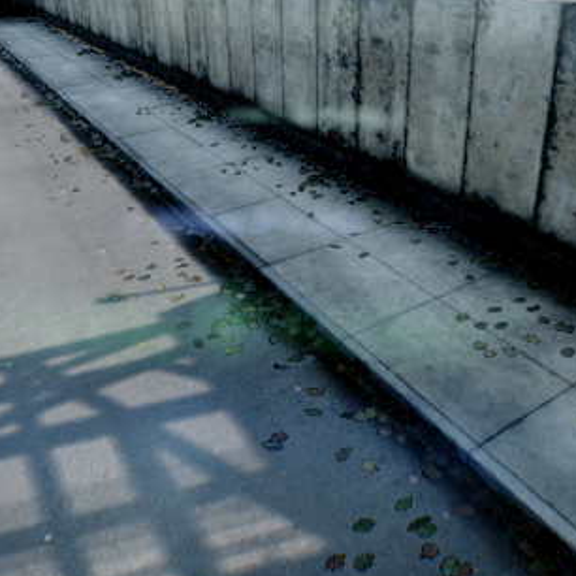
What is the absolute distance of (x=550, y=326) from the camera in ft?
23.4

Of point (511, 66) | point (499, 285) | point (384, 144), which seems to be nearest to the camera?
point (511, 66)

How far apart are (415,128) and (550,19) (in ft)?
9.24

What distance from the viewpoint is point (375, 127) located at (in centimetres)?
982

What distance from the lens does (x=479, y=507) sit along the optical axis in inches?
216

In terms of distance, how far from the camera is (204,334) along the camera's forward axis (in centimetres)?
746

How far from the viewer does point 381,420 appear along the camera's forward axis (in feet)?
20.6

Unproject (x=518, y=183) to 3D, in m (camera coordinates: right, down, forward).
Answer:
(3.02, -1.40, 7.78)

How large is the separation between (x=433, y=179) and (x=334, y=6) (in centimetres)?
351

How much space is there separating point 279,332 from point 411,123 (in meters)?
3.99

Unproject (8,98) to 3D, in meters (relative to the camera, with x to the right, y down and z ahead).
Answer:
(-8.22, -5.58, 16.88)

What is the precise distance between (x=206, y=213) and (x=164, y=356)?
3272 millimetres

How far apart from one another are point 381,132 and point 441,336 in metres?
4.13

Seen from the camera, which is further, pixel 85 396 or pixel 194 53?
pixel 194 53

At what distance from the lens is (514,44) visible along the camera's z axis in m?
7.03

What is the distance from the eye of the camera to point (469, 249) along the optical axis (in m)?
8.62

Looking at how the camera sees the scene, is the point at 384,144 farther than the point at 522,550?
Yes

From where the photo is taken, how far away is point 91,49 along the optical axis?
22.1 meters

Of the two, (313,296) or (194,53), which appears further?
(194,53)

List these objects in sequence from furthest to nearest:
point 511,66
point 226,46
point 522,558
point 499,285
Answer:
point 226,46, point 499,285, point 511,66, point 522,558

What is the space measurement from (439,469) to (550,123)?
4.18 m

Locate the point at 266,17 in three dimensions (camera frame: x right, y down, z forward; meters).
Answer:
(-0.45, -5.56, 11.54)

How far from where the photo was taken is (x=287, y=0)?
35.2 ft
